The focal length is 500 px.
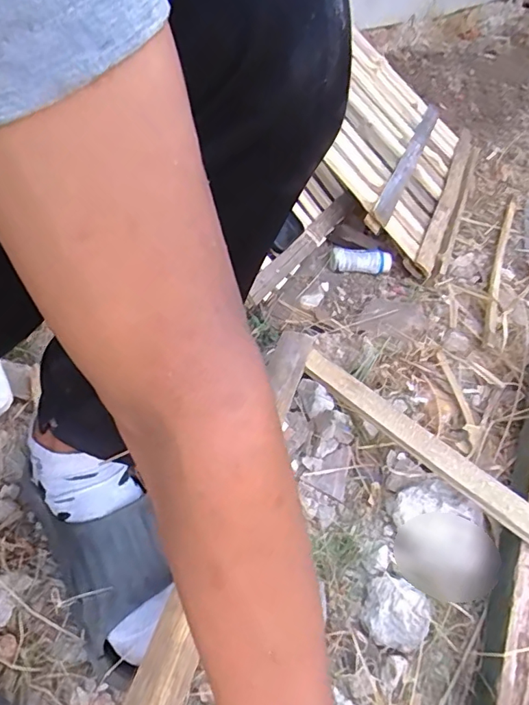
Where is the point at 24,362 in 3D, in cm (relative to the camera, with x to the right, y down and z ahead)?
(-29.4, 1.1, 60.8)

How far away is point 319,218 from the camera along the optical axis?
76.7cm

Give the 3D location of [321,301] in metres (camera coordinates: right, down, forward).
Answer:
(0.080, -0.072, 0.707)

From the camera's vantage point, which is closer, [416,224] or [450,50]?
[416,224]

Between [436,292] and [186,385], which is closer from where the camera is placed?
[186,385]

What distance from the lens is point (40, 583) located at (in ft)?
1.403

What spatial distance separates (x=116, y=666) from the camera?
37.2cm

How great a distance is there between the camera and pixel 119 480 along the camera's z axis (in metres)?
0.436

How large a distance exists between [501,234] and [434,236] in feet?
0.634

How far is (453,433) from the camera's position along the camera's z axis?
567 millimetres

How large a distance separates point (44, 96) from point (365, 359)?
492 mm

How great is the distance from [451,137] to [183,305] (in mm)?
1066

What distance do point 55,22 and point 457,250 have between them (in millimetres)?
782

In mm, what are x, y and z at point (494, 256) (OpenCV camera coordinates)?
(384, -161, 831)

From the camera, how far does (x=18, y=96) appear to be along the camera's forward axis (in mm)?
128

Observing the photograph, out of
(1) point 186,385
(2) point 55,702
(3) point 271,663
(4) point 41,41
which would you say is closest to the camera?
(4) point 41,41

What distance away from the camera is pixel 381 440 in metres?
0.538

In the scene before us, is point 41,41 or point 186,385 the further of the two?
point 186,385

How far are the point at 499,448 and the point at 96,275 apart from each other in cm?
51.9

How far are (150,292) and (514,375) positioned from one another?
58.6 centimetres

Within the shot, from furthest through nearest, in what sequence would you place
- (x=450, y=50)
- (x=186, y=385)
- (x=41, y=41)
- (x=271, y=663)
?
(x=450, y=50) > (x=271, y=663) > (x=186, y=385) > (x=41, y=41)

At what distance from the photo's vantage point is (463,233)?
88.5cm

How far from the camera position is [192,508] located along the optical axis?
0.606ft
